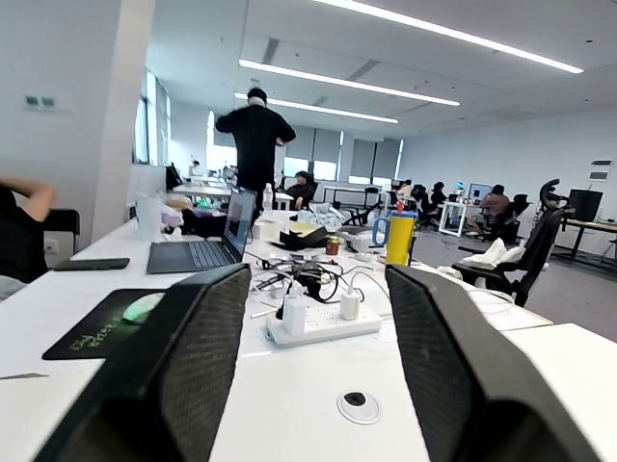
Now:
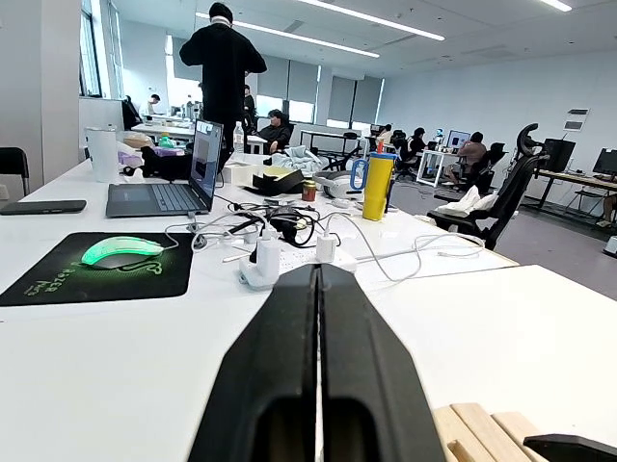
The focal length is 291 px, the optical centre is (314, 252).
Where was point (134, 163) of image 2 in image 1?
[174, 222]
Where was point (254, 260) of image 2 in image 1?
[280, 317]
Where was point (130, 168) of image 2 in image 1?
[170, 228]
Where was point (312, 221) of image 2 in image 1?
[336, 276]
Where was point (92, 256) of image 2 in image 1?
[132, 312]
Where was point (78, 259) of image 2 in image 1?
[120, 314]
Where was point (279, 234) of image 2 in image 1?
[303, 289]
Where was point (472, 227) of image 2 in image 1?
[501, 280]
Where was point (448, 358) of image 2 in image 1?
hidden
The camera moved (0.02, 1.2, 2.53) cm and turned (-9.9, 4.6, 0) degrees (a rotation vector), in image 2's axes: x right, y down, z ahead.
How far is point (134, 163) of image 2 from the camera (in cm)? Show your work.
Same point in image 1: (174, 222)
Lens distortion: small
With the camera's turn undone = (174, 222) rotated by (9.9, -4.6, 0) degrees = (138, 167)
Shift in x = 138 − 134 = 4 px, too small to triangulate
Estimated depth ≈ 113.5 cm
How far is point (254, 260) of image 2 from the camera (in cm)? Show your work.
Same point in image 1: (280, 317)
Lens distortion: small
With the camera's turn undone = (280, 317) rotated by (9.9, -4.6, 0) degrees = (257, 266)
Shift in y = 266 − 260 = 6 px, too small to triangulate
Estimated depth ≈ 53.0 cm
